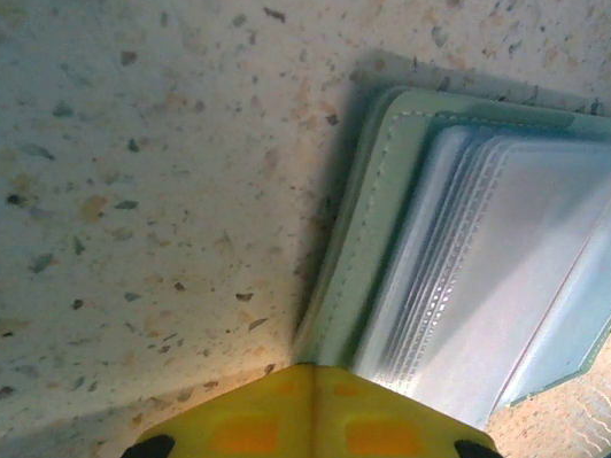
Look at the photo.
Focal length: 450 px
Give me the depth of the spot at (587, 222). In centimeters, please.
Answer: 11.1 cm from the camera.
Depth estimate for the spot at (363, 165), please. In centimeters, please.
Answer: 7.2 cm or so.
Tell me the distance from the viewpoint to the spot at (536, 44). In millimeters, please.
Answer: The depth is 84 mm.
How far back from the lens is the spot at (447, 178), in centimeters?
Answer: I'd say 7.6 cm.
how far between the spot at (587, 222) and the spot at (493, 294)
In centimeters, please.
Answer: Roughly 3.5 cm in a straight line.
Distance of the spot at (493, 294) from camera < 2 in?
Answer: no
